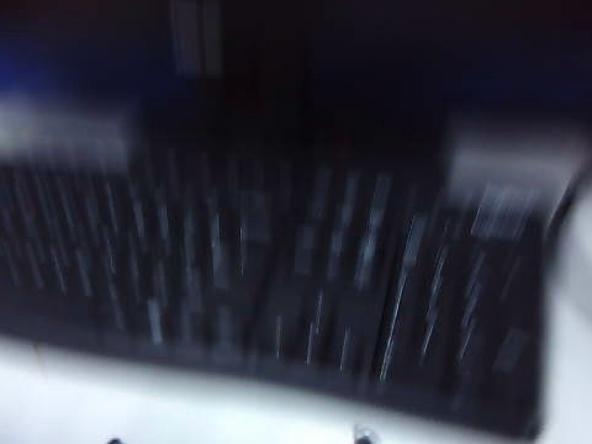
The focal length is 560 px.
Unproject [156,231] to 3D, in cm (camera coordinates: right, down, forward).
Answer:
(-9.0, 0.6, 36.1)

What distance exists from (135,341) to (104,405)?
0.126ft

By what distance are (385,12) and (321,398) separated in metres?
0.198

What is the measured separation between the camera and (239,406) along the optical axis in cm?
30.4

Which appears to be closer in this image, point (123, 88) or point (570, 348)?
point (570, 348)

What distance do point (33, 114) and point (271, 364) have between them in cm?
37.8

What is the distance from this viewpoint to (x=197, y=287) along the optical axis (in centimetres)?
33.0

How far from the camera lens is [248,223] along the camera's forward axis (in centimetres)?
35.2

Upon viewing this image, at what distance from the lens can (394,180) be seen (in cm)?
35.6

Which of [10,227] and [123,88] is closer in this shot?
[10,227]

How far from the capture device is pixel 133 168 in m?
0.398

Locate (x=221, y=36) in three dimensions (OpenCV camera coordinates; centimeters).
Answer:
(-3.9, -9.8, 29.6)

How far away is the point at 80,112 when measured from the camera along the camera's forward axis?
1.724 ft

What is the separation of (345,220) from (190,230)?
0.099m

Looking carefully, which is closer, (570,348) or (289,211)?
(570,348)

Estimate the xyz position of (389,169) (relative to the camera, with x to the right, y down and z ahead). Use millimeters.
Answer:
(60, -34, 362)

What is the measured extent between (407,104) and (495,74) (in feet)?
0.224

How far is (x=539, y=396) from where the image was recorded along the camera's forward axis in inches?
10.63

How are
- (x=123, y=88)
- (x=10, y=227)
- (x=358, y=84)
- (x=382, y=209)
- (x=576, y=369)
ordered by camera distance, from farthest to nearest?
(x=123, y=88)
(x=358, y=84)
(x=10, y=227)
(x=382, y=209)
(x=576, y=369)

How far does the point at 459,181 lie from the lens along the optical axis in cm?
35.0

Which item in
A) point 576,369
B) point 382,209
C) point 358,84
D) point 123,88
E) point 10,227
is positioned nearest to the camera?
point 576,369

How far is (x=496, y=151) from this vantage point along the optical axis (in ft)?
1.377

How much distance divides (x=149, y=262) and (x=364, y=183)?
0.471ft
